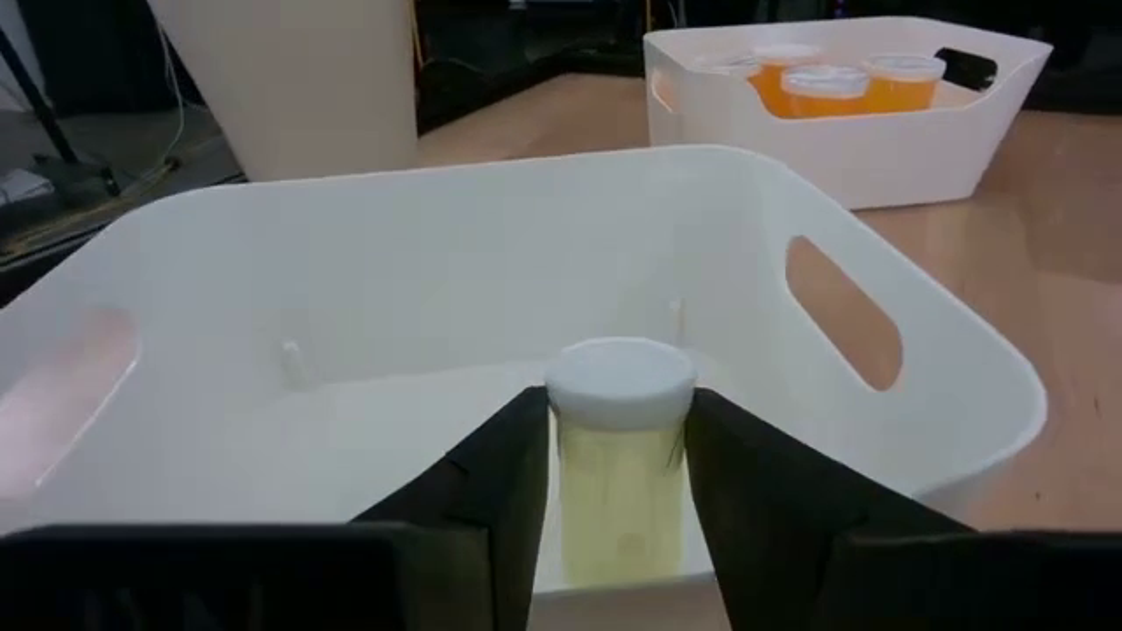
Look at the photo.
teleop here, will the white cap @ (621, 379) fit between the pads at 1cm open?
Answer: no
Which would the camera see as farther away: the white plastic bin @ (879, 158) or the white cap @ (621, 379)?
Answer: white plastic bin
